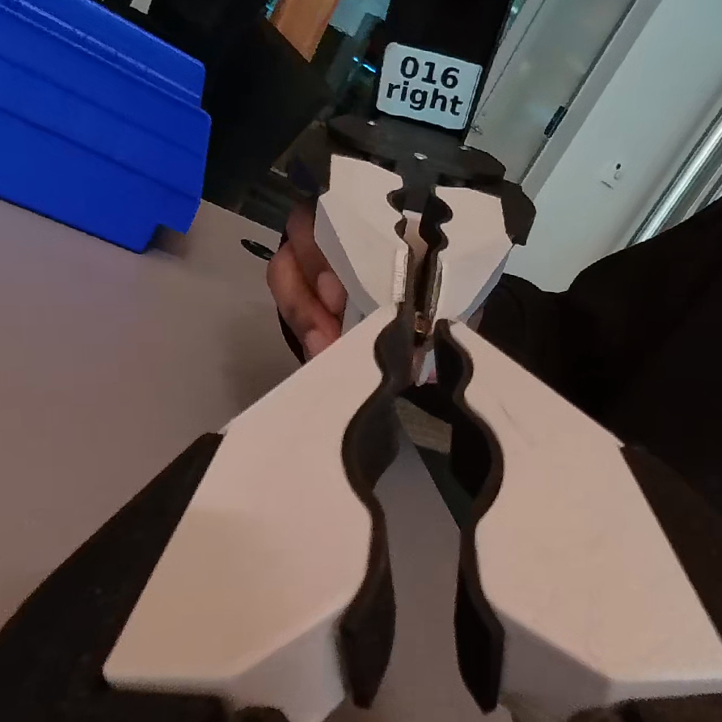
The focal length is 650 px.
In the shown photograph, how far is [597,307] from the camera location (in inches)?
15.32

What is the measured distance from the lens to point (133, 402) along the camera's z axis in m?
0.303

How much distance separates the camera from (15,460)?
24.1cm

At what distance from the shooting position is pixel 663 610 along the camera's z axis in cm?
6.7

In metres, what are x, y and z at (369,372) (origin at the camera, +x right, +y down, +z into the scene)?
(0.002, 0.002, 0.111)

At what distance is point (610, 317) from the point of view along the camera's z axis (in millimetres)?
376

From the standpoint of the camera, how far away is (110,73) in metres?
0.377

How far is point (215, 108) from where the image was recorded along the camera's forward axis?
7.477 ft

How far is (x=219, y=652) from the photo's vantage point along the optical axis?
2.67 inches

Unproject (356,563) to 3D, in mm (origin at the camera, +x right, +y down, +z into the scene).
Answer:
(0, 24, 76)

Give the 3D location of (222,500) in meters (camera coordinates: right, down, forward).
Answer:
(-0.017, 0.018, 0.087)

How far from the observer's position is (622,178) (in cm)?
301.9
